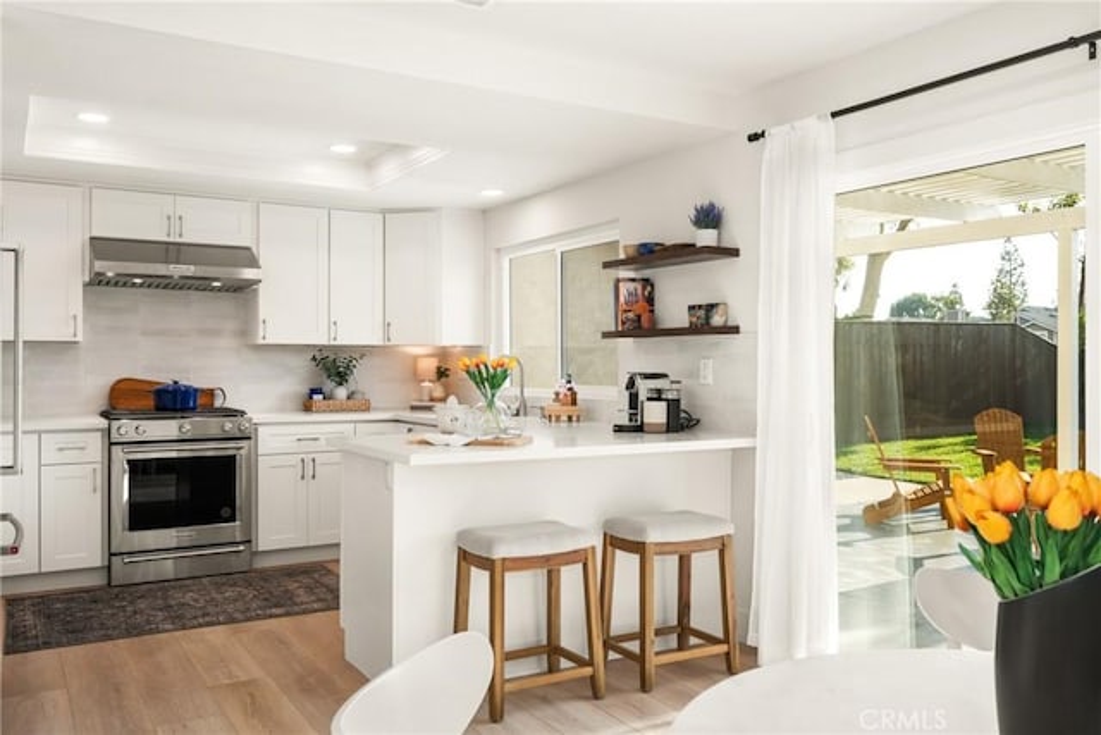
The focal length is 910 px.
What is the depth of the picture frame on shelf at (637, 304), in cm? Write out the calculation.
Opposite edges: (634, 277), (634, 330)
True size ≈ 27.3 cm
Size in pixels = 330 − 277 = 53 px
Depth = focal length × true size / size in pixels = 910 × 27.3 / 53 = 468.7 cm
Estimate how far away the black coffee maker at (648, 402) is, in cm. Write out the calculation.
Opposite edges: (612, 426), (682, 426)
True size ≈ 33.0 cm
Size in pixels = 682 − 612 = 70 px
Depth = focal length × true size / size in pixels = 910 × 33.0 / 70 = 429.0 cm
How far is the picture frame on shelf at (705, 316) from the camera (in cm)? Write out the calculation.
Opposite edges: (687, 316), (728, 314)
True size ≈ 18.9 cm
Size in pixels = √((728 − 687)² + (316 − 314)²) = 41 px
Depth = focal length × true size / size in pixels = 910 × 18.9 / 41 = 419.5 cm
